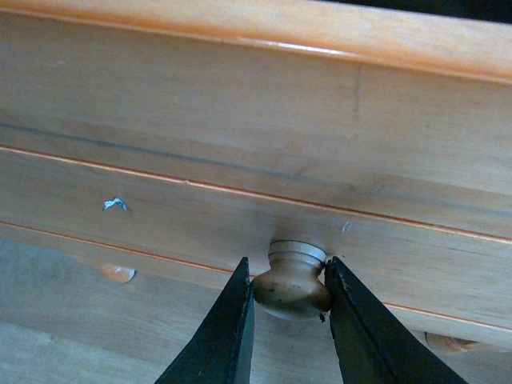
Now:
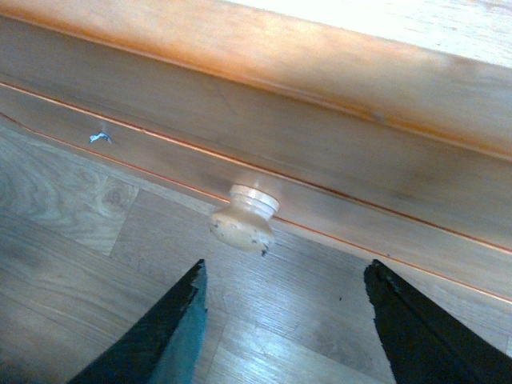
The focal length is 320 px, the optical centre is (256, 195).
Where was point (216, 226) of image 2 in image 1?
moved
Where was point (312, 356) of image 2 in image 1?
out of view
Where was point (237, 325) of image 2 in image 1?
out of view
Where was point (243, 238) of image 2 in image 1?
moved
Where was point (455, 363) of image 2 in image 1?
on the gripper
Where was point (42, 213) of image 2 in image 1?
out of view
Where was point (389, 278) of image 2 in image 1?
on the gripper
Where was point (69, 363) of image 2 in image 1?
out of view
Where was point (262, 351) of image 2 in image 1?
out of view
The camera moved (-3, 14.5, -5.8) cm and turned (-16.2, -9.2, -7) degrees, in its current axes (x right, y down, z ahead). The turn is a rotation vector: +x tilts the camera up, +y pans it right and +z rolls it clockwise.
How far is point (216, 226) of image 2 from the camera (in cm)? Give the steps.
Match in image 1: it moved, so can't triangulate
Depth ≈ 10.8 cm
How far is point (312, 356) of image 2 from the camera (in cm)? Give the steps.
Match in image 1: out of view, so can't triangulate
Depth ≈ 39.3 cm
